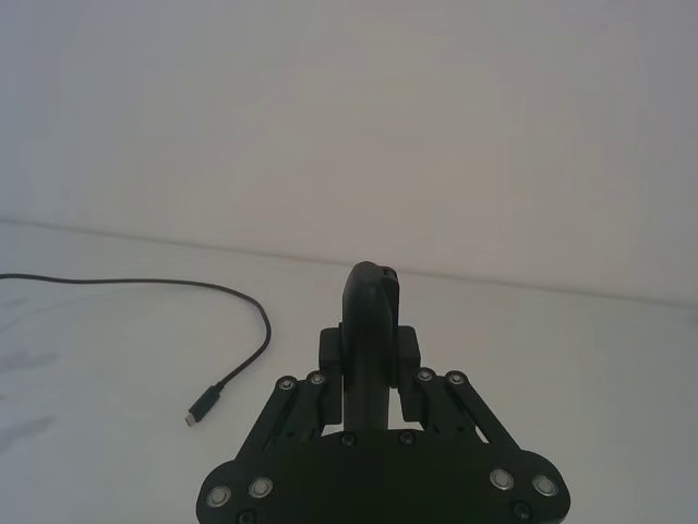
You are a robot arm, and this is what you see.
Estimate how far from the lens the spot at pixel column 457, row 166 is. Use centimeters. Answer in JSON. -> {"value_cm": 51.4}
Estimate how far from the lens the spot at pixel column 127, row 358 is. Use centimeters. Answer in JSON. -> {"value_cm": 35.6}
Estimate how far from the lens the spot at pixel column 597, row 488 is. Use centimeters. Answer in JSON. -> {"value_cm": 27.1}
